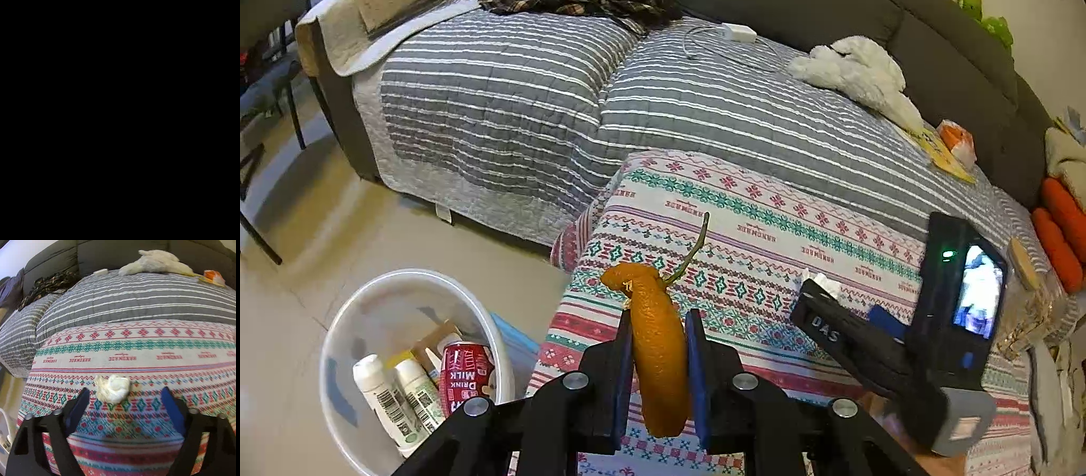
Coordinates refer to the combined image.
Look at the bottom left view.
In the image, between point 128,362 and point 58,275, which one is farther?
point 58,275

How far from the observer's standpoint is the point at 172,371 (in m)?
0.140

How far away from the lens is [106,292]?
226 millimetres

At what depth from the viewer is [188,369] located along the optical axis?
0.445ft

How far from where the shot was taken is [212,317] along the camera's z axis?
17.8 centimetres

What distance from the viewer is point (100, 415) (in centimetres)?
12.2

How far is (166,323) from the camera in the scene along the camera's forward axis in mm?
186

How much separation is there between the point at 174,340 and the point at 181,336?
0.017 metres

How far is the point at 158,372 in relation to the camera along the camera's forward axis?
0.143 metres

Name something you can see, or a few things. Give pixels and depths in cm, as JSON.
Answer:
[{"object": "tissue", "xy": [113, 388], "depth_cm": 12.2}]

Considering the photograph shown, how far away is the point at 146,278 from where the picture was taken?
0.239 m

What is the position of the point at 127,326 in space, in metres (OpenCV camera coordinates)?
(0.017, -0.057, 0.197)

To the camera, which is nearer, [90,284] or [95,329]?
[95,329]

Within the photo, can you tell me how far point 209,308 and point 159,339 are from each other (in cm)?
16.4

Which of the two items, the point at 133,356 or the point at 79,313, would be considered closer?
the point at 133,356

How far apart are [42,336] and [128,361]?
253 mm

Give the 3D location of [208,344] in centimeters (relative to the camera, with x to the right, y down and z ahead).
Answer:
(15.8, -2.4, 14.9)

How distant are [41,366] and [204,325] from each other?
0.341 metres
